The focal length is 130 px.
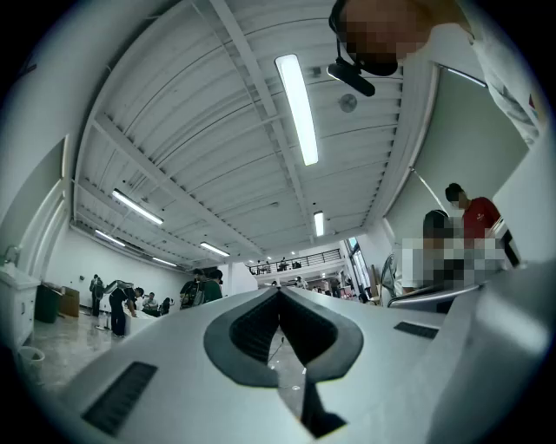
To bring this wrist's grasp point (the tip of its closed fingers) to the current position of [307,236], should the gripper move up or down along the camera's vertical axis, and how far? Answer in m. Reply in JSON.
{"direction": "down", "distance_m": 0.405}

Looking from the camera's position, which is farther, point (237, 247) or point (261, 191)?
point (237, 247)

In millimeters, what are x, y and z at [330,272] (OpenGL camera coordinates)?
(2192, -2053, -4913)

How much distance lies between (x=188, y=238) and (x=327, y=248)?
5.030m

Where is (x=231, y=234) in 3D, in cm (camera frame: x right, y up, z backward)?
(-121.4, -33.0, -342.0)

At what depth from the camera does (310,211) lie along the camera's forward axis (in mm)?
3073

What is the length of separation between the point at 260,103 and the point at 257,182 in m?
1.218

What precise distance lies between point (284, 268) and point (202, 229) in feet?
11.172

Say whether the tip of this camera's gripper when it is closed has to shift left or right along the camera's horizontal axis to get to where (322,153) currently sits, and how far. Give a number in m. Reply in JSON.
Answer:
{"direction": "right", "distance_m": 0.702}

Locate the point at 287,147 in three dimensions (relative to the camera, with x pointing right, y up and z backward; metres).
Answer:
(0.149, 0.978, -1.573)

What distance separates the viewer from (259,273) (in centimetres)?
529.9

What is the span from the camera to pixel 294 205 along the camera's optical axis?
9.272 feet

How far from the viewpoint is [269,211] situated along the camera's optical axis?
114.96 inches

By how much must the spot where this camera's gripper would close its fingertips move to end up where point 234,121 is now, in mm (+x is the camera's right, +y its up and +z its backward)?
(-521, 1275, -1206)

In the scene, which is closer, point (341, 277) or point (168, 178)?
point (168, 178)

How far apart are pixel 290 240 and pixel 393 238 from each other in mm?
2986

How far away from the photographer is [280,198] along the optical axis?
2591mm

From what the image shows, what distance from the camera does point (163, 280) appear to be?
4.076 meters

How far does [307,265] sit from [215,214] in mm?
3830

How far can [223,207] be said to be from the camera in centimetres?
265.2

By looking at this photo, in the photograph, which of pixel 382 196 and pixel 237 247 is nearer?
pixel 382 196

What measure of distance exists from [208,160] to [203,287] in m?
1.839

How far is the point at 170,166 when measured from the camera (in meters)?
1.648

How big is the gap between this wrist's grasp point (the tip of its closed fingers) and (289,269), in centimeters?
536.3

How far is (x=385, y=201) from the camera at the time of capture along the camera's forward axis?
245.8 centimetres

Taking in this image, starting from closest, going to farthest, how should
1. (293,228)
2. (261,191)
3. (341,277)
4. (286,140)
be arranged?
1. (286,140)
2. (261,191)
3. (293,228)
4. (341,277)

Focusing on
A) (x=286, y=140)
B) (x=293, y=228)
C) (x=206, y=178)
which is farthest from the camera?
(x=293, y=228)
